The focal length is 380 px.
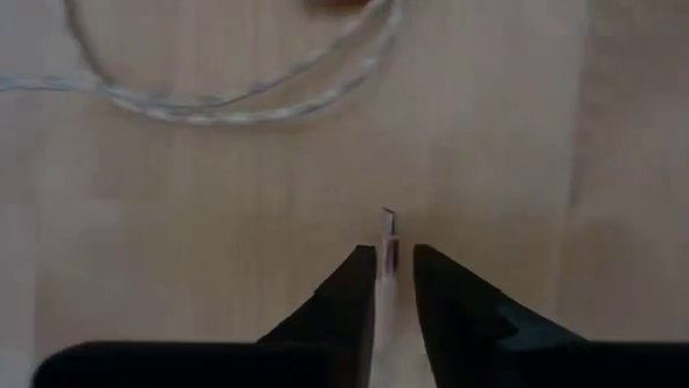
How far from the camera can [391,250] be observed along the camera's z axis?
0.122 metres

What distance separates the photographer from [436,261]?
9.1cm

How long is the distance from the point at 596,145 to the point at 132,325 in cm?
16.8

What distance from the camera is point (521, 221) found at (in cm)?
12.4

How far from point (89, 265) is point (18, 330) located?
0.110 feet

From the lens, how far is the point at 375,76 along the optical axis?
124mm

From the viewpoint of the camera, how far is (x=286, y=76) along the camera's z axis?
12.5 cm

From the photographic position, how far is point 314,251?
12.7 cm

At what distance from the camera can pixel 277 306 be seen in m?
0.128

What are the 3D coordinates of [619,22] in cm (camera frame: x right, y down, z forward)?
(9.0, -5.6, 12.0)

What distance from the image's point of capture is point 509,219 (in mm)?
124

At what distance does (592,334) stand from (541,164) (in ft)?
0.200

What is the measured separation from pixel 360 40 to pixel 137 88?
76 mm

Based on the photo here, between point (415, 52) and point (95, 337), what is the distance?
5.72 inches

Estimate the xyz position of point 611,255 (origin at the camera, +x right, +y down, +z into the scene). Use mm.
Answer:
(90, 21, 124)

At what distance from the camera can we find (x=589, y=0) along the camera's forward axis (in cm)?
12.0

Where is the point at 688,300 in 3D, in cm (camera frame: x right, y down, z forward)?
(11.7, 3.6, 12.4)

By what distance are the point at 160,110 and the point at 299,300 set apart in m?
0.079
